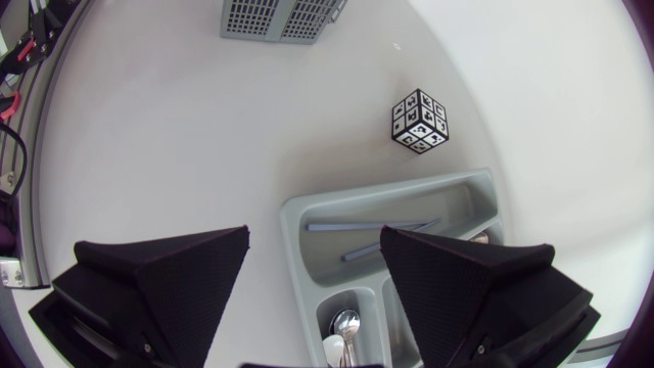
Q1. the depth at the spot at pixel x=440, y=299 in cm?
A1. The spot at pixel x=440, y=299 is at a depth of 6 centimetres.

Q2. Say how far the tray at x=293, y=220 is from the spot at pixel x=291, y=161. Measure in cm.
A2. The tray at x=293, y=220 and the spot at pixel x=291, y=161 sit about 7 centimetres from each other.

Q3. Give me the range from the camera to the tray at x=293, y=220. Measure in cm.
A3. The tray at x=293, y=220 sits 19 centimetres from the camera.

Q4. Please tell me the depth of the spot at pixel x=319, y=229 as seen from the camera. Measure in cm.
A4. The z-distance from the camera to the spot at pixel x=319, y=229 is 22 centimetres.

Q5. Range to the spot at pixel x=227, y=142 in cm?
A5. From the look of it, the spot at pixel x=227, y=142 is 22 centimetres from the camera.

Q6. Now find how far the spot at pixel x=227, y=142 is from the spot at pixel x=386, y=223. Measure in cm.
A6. The 3D distance between the spot at pixel x=386, y=223 and the spot at pixel x=227, y=142 comes to 20 centimetres.

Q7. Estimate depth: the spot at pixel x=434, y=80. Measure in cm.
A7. The scene depth at the spot at pixel x=434, y=80 is 45 centimetres.

